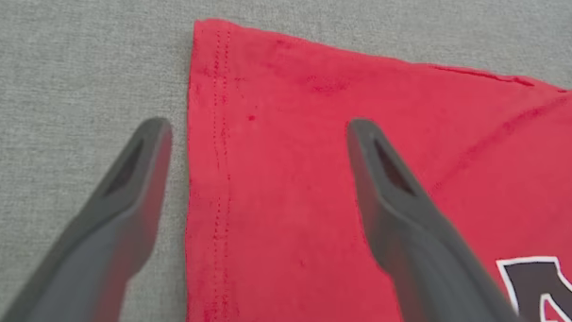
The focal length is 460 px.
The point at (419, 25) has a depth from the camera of 28 cm.
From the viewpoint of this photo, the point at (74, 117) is 20 cm away.
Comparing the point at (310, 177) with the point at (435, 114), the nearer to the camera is the point at (310, 177).
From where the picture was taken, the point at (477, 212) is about 23 cm away.
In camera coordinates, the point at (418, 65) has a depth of 26 cm.
